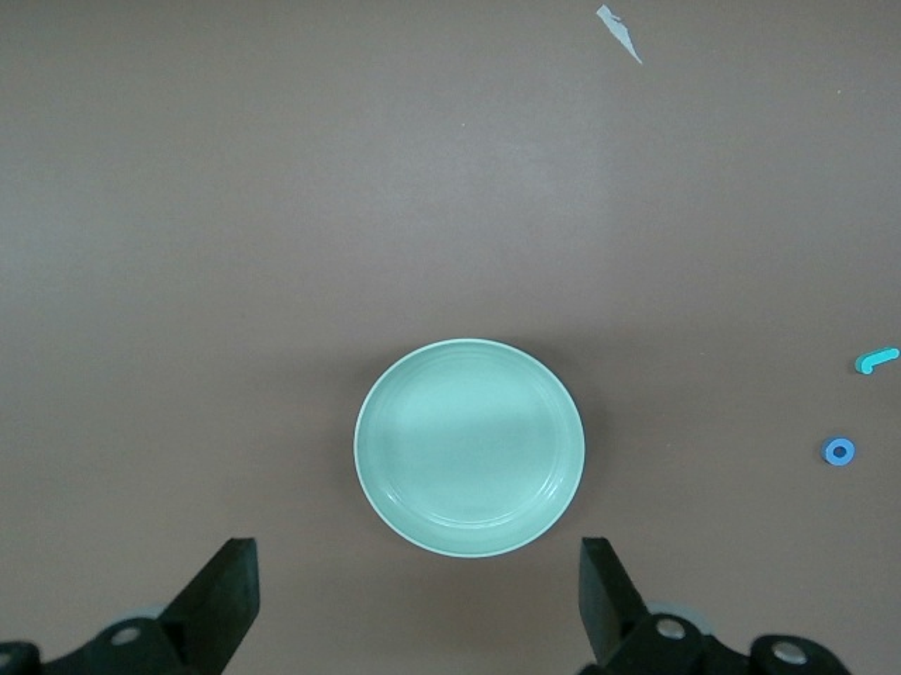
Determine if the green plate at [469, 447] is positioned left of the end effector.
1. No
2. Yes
1.

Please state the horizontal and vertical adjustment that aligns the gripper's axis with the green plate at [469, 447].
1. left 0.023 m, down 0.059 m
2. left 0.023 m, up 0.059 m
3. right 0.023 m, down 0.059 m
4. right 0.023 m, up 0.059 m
3.

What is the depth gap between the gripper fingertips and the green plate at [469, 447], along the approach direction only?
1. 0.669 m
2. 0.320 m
2.

